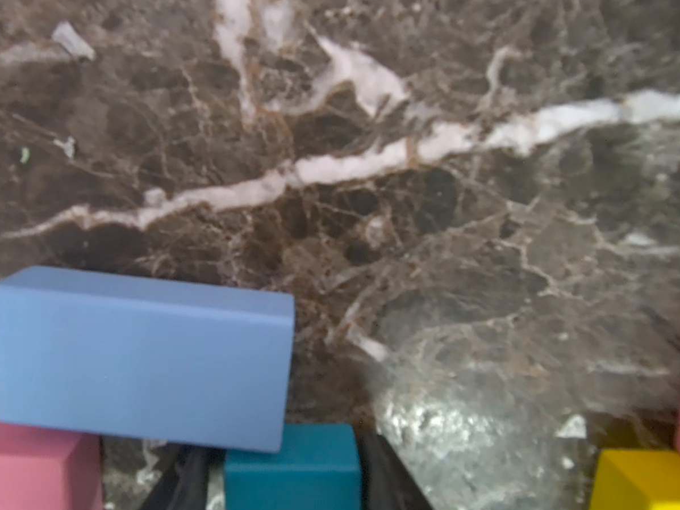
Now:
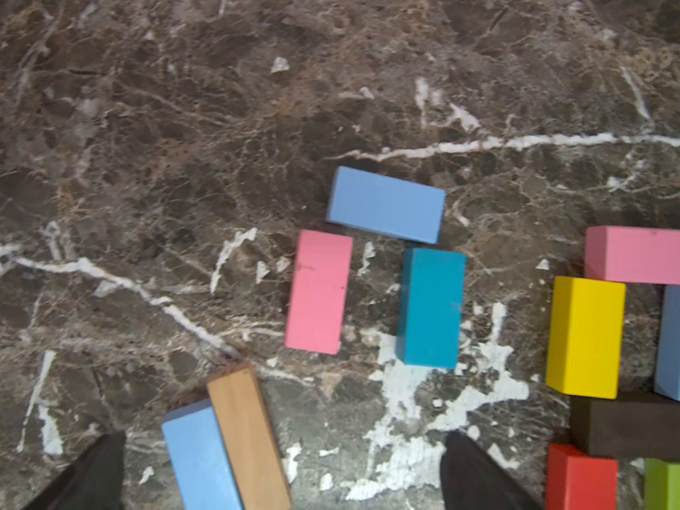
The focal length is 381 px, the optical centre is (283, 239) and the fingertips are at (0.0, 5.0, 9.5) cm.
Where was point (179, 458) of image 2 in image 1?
out of view
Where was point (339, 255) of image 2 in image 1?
[37, 504]
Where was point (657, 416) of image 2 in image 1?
out of view
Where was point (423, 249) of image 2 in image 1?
[254, 467]
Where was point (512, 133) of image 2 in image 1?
[504, 105]
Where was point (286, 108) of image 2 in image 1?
out of view
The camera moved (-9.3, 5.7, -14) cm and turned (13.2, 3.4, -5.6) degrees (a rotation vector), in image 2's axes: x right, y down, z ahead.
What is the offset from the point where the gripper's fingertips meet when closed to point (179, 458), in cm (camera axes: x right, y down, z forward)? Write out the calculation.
In image 1: out of view, so can't triangulate
Depth ≈ 20.2 cm
Right of the camera ≈ -5.5 cm
Down from the camera ≈ 10.9 cm
From the fingertips = (right, down, depth) - fingertips = (-5.5, 10.9, 20.2) - (0.0, 5.0, 9.5) = (-5.5, 5.9, 10.7) cm
Is that point where the fingertips would close? no
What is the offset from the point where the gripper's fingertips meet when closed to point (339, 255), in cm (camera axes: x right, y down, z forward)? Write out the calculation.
In image 1: (37, 504)
Lens distortion: small
With the camera's turn undone = (37, 504) rotated by (-13.2, -3.4, 5.6) degrees = (-95, 645)
Shift in x = -95 - 339 = -434 px
Pixels from centre = -95 - 283 = -378 px
Depth = (focal length · move right - pixels from centre · move ahead) / shift = (381 · (-9.3) - (-378) · (-14)) / (-434) = (-3543.3 - 5292) / (-434) = -8835.3 / (-434) = 20.4 cm
Right of the camera = (x - centre x) · depth / focal length = (339 - 283) · 20.4 / 381 = 3.0 cm
Down from the camera = (y - centre y) · depth / focal length = (255 - 239) · 20.4 / 381 = 0.9 cm
From the fingertips = (right, down, depth) - fingertips = (3.0, 0.9, 20.4) - (0.0, 5.0, 9.5) = (3.0, -4.1, 10.9) cm
Is that point where the fingertips would close? no
